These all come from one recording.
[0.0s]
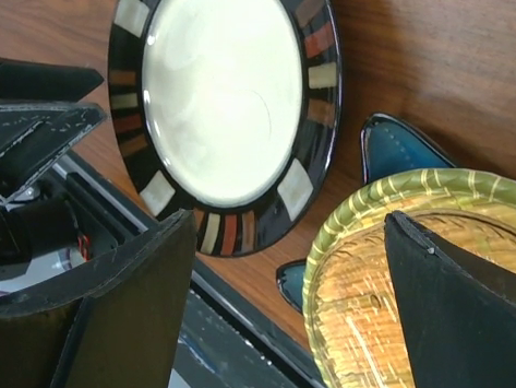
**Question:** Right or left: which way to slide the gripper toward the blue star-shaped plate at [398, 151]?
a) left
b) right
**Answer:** b

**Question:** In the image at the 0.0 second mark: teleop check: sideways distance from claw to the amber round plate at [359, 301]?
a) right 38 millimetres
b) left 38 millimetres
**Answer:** a

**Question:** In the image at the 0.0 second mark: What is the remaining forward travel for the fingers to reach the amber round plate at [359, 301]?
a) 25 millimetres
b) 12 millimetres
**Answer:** b

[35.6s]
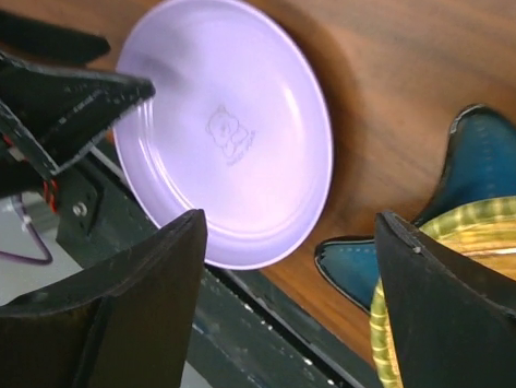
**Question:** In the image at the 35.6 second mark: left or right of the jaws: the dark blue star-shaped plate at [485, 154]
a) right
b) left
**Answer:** a

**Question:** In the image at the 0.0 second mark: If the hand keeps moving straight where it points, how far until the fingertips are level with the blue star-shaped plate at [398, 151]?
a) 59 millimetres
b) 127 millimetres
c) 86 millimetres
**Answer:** a

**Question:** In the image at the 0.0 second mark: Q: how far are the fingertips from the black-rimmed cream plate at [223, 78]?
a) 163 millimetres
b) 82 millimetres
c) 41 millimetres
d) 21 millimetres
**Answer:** a

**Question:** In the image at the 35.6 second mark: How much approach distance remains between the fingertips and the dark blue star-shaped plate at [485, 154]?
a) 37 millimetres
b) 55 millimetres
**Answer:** b

